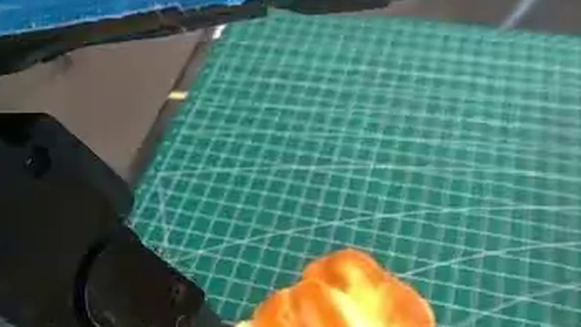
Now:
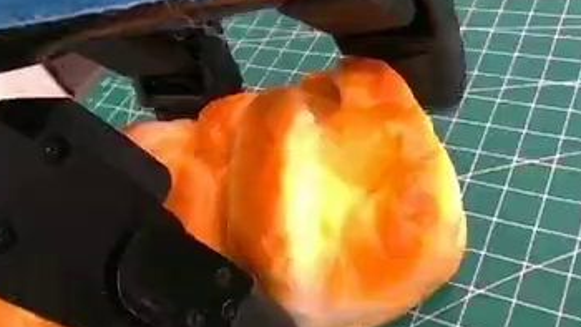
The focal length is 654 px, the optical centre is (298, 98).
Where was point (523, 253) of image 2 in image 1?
[446, 321]
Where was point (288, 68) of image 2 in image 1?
[278, 194]
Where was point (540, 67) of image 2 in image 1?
[443, 198]
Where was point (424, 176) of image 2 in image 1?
[407, 293]
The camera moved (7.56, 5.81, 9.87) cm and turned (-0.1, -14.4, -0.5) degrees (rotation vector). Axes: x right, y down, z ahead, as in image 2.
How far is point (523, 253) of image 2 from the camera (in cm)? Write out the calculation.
Same point in image 1: (446, 321)
Lens distortion: small
Without the rotation = (446, 321) rotated by (0.1, 14.4, 0.5) degrees = (631, 343)
Parallax in x = 631 − 523 = 108 px
Pixels from centre = 631 − 298 = 333 px
Depth = (focal length × move right − pixels from centre × move ahead) / parallax = (654 × 7.56 − 333 × 9.87) / 108 = (4944.24 − 3286.71) / 108 = 1657.53 / 108 = 15.3 cm
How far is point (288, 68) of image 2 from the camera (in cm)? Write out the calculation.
Same point in image 1: (278, 194)
Lens distortion: small
Without the rotation = (278, 194) rotated by (0.1, 14.4, 0.5) degrees = (444, 196)
Parallax in x = 444 − 288 = 156 px
Pixels from centre = 444 − 298 = 146 px
Depth = (focal length × move right − pixels from centre × move ahead) / parallax = (654 × 7.56 − 146 × 9.87) / 156 = (4944.24 − 1441.02) / 156 = 3503.22 / 156 = 22.5 cm
